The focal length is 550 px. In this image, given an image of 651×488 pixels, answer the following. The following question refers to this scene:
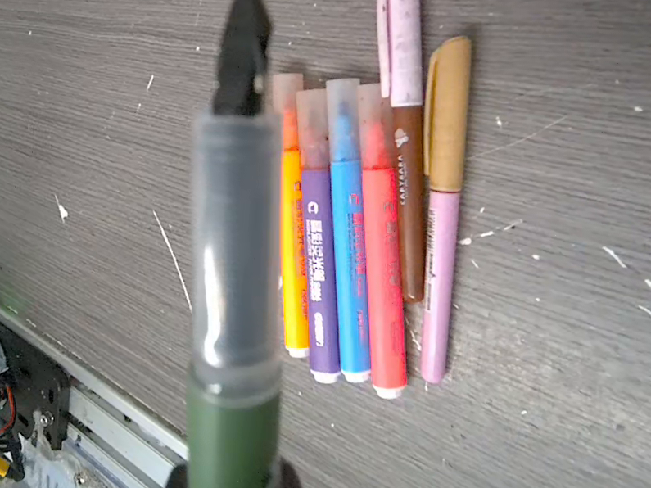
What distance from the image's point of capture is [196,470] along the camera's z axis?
74mm

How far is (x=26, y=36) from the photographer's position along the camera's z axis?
36.9 cm

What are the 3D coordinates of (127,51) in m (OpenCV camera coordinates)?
(-0.127, -0.115, 0.323)

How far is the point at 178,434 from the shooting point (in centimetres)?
36.1

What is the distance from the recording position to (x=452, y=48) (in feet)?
0.736

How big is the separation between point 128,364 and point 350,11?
261 mm

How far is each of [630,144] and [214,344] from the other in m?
0.195

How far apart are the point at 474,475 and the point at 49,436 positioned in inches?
12.54

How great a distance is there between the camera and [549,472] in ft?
0.832

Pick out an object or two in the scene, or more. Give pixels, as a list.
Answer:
- dark green pen [232, 427]

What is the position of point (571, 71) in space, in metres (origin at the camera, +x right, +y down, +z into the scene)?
(0.090, -0.062, 0.219)

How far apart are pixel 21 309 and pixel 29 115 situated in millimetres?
153

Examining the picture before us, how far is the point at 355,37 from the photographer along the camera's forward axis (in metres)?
0.254

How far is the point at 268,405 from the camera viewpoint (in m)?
0.075

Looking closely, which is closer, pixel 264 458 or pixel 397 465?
pixel 264 458

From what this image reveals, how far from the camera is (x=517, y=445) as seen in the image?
0.258 metres

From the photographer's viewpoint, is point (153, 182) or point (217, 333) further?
point (153, 182)
